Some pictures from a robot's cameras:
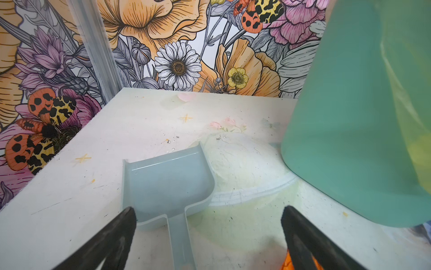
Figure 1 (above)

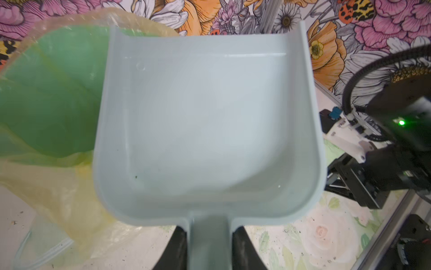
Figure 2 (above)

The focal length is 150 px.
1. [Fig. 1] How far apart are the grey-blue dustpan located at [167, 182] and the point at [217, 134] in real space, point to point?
0.132 meters.
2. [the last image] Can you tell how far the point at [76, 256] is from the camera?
0.322 meters.
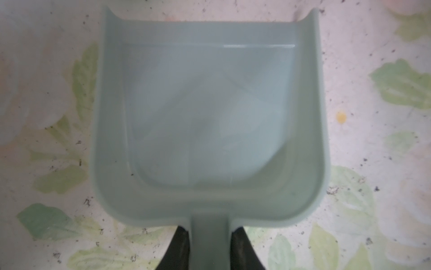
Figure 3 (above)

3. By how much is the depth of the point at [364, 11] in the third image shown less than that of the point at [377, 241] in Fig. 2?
0.267 meters.
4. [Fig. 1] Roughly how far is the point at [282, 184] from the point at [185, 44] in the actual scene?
0.364 meters.
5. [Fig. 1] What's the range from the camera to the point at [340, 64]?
0.150 meters.
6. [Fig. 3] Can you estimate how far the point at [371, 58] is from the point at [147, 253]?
0.217 meters.
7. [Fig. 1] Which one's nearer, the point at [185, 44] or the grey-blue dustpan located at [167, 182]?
The grey-blue dustpan located at [167, 182].
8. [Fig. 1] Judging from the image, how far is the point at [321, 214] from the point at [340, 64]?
0.177 meters.
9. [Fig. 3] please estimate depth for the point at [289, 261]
0.123 meters.
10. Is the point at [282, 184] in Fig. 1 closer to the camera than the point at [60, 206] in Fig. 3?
No.
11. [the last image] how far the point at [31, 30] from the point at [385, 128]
0.264 meters.
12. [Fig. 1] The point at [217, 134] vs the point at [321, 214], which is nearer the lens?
The point at [321, 214].
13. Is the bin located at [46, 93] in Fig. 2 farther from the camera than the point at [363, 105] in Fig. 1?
Yes.
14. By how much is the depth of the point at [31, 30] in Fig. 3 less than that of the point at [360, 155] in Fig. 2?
0.129 meters.
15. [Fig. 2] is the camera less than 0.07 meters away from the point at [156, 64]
No.
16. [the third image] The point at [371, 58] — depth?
0.104 meters.
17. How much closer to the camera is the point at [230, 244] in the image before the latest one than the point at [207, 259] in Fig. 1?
0.092 meters.
